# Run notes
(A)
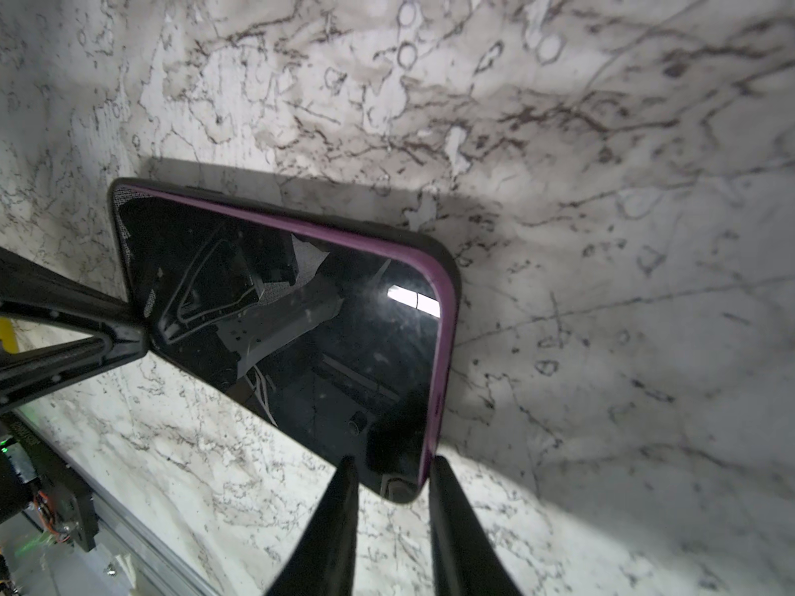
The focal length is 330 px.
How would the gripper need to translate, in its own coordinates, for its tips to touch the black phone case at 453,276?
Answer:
right: 0.017 metres, then up: 0.051 metres, then forward: 0.016 metres
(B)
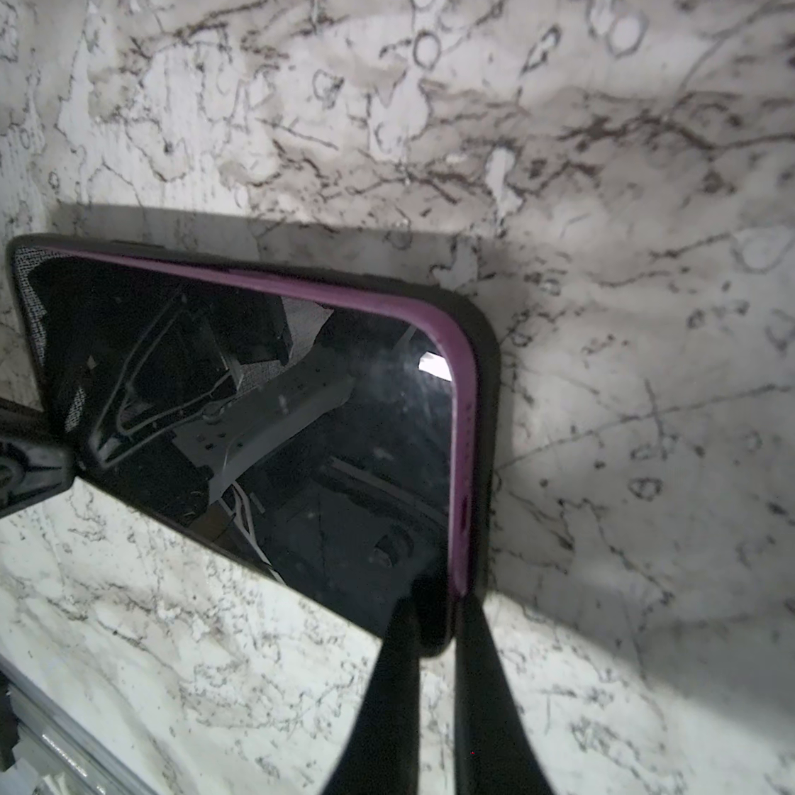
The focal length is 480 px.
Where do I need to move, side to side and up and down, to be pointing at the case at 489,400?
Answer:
right: 0.011 metres, then up: 0.040 metres
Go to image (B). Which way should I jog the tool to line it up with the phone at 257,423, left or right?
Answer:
left
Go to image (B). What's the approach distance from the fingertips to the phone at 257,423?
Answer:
0.029 metres
